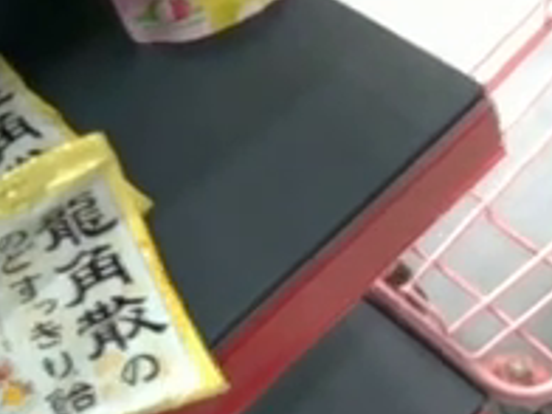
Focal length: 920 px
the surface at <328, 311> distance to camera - 554 mm
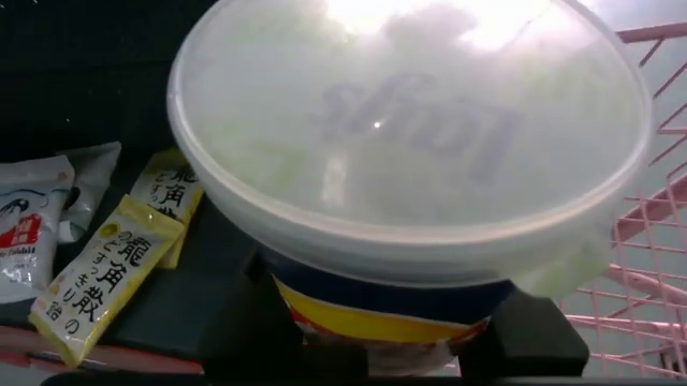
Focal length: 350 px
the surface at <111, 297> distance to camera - 417 mm
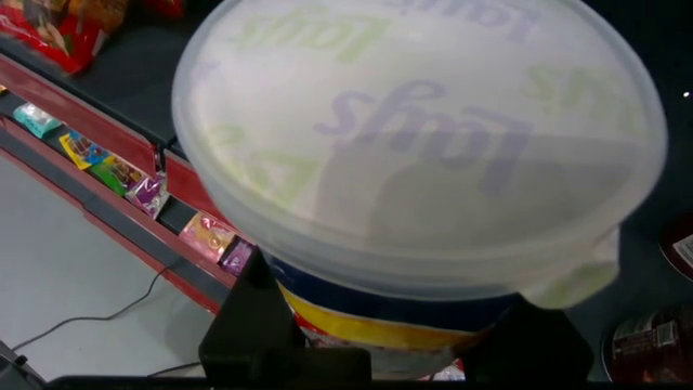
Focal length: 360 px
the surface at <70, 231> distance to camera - 1271 mm
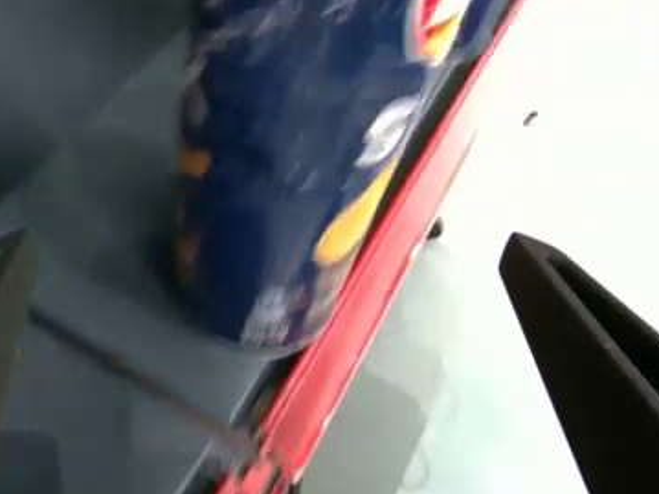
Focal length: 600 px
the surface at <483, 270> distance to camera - 1453 mm
